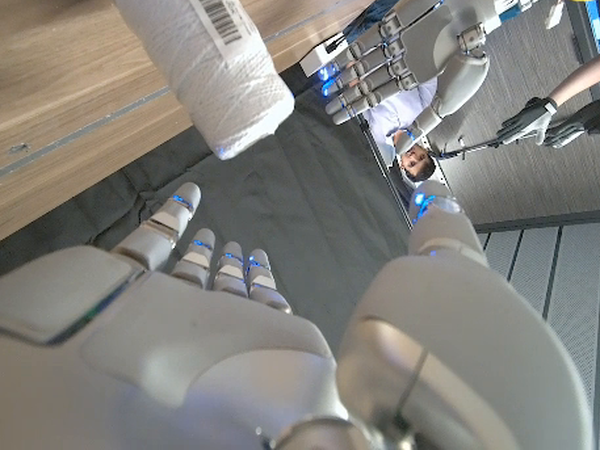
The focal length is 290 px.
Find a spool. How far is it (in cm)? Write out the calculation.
Position in the image: (200, 54)
Edges: (160, 71), (248, 17)
Span in pixels = sqrt((248 - 160)^2 + (71 - 17)^2) = 103 px
Actual span ≈ 4.6 cm
Distance = focal length * actual span / span in pixels = 290 * 4.6 / 103 = 13.0 cm
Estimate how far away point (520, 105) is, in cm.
153.2
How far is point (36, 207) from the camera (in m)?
0.409
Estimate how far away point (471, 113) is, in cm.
170.7
